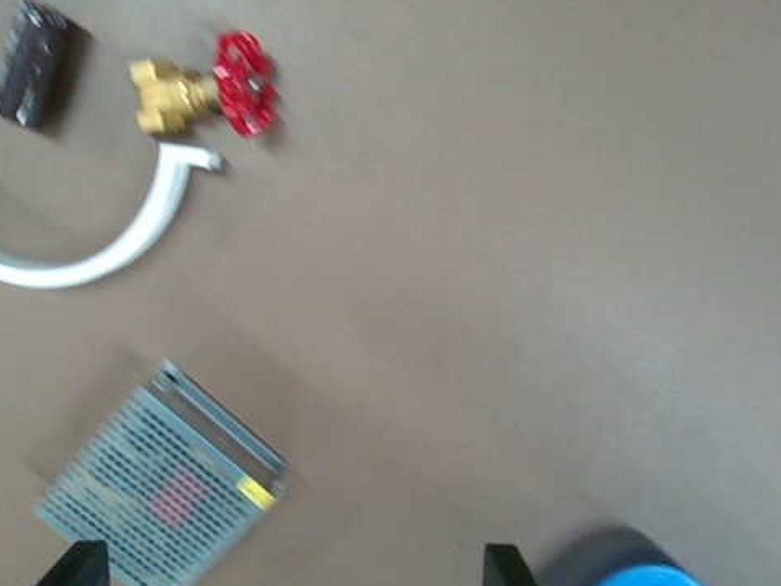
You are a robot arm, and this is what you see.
Which gripper side, left or right, should face the small dark cylindrical capacitor @ (33, 51) for a sideways push, as the camera sees it?
=> left
If a person has spotted the red handle @ (241, 64), is looking rightward in the picture the right advice for finding the small dark cylindrical capacitor @ (33, 51)?
=> no
